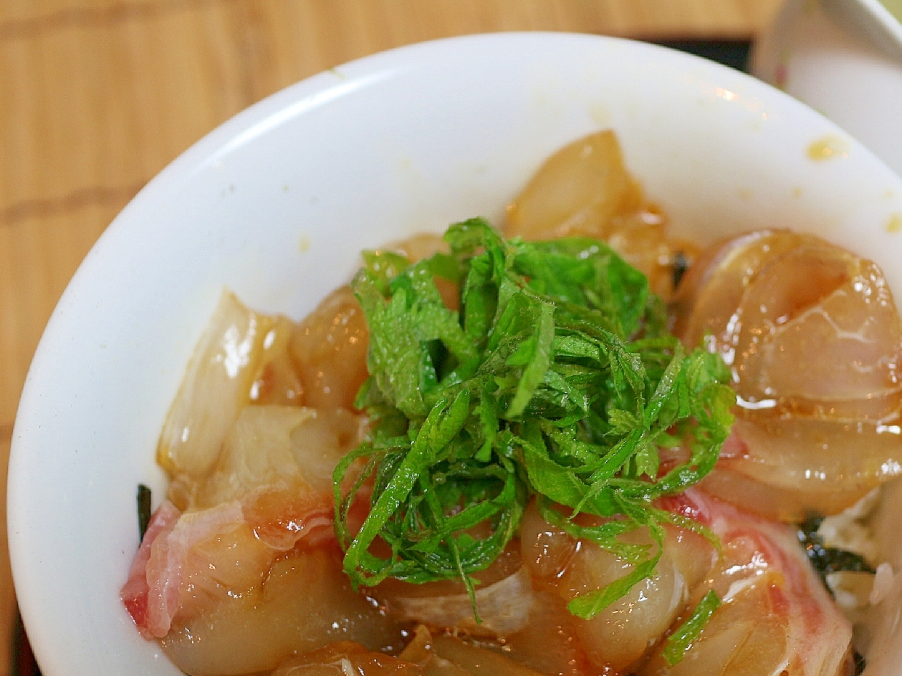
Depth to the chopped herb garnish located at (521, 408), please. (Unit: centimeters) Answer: 16.0 cm.
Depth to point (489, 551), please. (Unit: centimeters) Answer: 17.0 cm.
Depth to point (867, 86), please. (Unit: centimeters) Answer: 20.4 cm.
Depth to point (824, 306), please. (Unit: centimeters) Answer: 17.9 cm.
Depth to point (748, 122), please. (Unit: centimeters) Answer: 19.0 cm.
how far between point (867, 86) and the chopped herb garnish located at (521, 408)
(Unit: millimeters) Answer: 86 mm.
